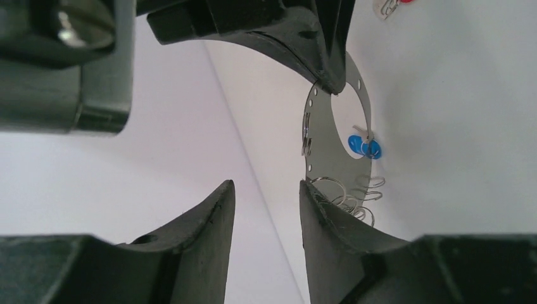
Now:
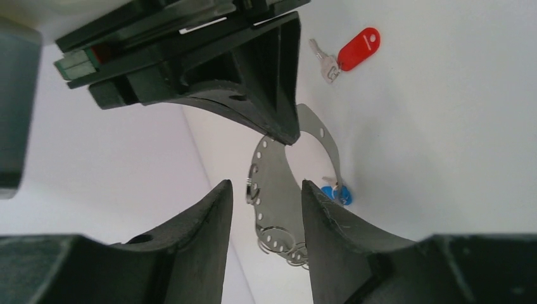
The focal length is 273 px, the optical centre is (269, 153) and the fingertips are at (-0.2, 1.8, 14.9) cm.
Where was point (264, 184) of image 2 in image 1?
[314, 135]
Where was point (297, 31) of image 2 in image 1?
out of view
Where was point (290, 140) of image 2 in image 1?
[338, 89]
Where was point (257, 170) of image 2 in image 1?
[310, 120]
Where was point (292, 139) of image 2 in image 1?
[339, 87]
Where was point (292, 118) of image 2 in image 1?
[341, 64]
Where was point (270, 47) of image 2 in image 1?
out of view
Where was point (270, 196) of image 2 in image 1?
[318, 148]
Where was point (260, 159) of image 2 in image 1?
[311, 108]
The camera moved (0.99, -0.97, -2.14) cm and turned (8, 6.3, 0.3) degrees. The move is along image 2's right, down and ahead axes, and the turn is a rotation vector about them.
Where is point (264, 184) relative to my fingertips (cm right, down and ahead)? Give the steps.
In image 1: (314, 135)
Lens distortion: small
With the camera's turn undone = (314, 135) rotated by (-8, -6.3, -0.3) degrees = (284, 173)
Disparity in x = 284 - 264 = 20 px
Pixels from centre = 284 - 269 = 15 px
Depth = (focal length * move right - pixels from centre * move ahead) / disparity = (273 * 0.99 - 15 * (-2.14)) / 20 = (270.27 - (-32.1)) / 20 = 302.37 / 20 = 15.1 cm
Right of the camera = (x - centre x) * depth / focal length = (264 - 269) * 15.1 / 273 = -0.3 cm
Down from the camera = (y - centre y) * depth / focal length = (184 - 153) * 15.1 / 273 = 1.7 cm
From the fingertips = (right, down, depth) - fingertips = (-0.3, 1.7, 15.1) - (-0.2, 1.8, 14.9) = (-0.1, -0.1, 0.2) cm
Between the fingers? yes
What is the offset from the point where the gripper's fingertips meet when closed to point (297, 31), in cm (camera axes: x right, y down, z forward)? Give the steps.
In image 1: out of view, so can't triangulate
Estimated depth ~ 14.9 cm
Right of the camera = (x - centre x) * depth / focal length = (297 - 269) * 14.9 / 273 = 1.5 cm
Down from the camera = (y - centre y) * depth / focal length = (31 - 153) * 14.9 / 273 = -6.7 cm
From the fingertips = (right, down, depth) - fingertips = (1.5, -6.7, 14.9) - (-0.2, 1.8, 14.9) = (1.7, -8.5, 0.0) cm
Between the fingers? no
